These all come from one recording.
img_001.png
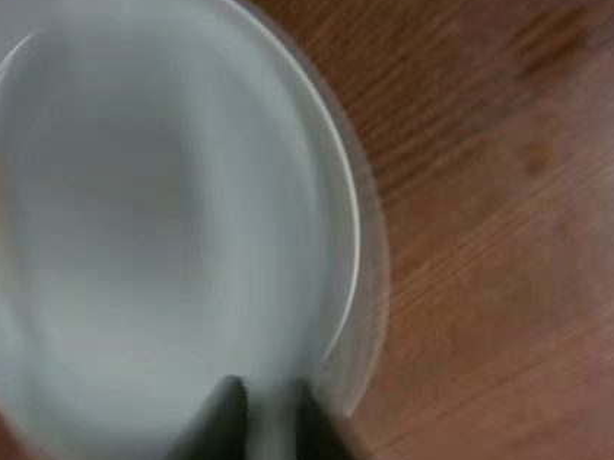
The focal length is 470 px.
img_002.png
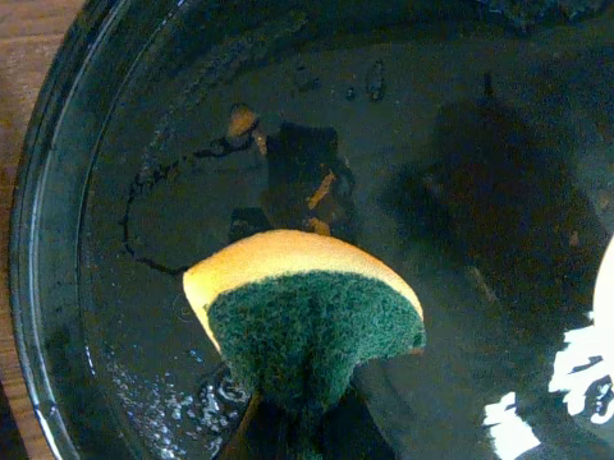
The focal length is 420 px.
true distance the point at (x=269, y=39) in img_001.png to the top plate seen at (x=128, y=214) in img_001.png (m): 0.089
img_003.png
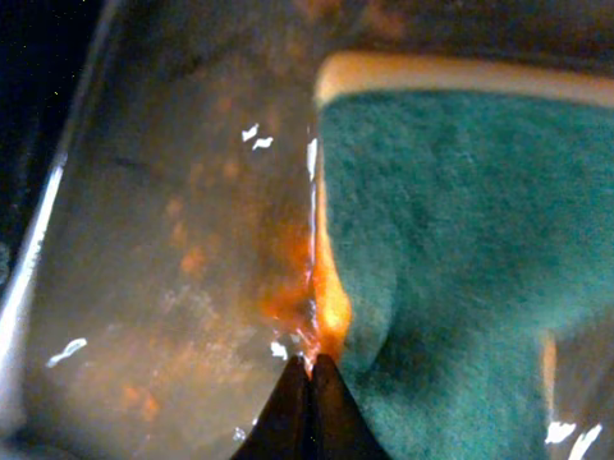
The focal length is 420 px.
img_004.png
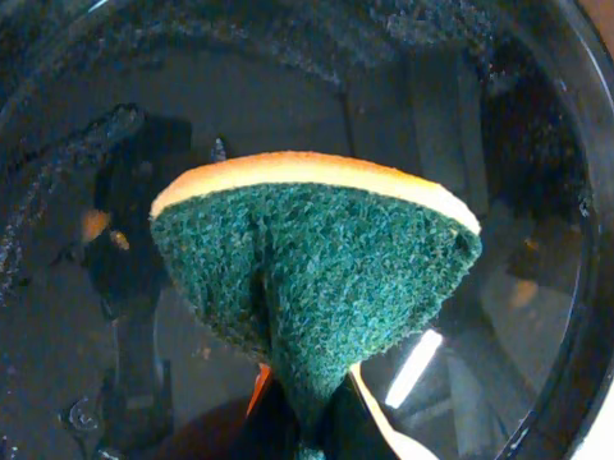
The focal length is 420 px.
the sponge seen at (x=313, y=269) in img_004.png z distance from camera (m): 0.071
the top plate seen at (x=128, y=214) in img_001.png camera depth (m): 0.188
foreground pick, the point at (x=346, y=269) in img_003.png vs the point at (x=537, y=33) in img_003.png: point at (x=537, y=33) in img_003.png
